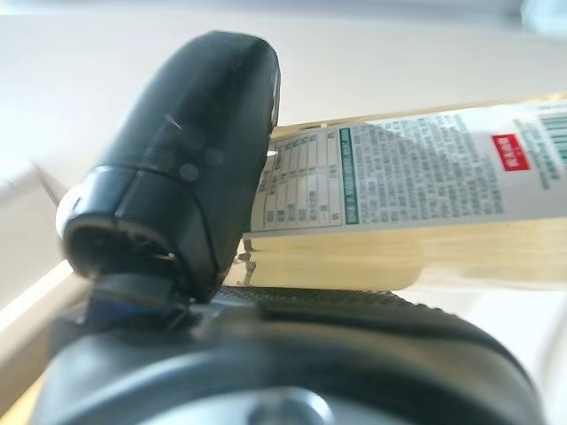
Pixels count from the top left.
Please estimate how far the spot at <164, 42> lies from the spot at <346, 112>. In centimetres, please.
roughly 18.1 centimetres
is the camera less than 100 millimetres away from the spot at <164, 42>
Nope
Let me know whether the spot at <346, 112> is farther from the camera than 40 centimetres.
Nope
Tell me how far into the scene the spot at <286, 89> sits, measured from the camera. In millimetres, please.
It's 225 millimetres away.
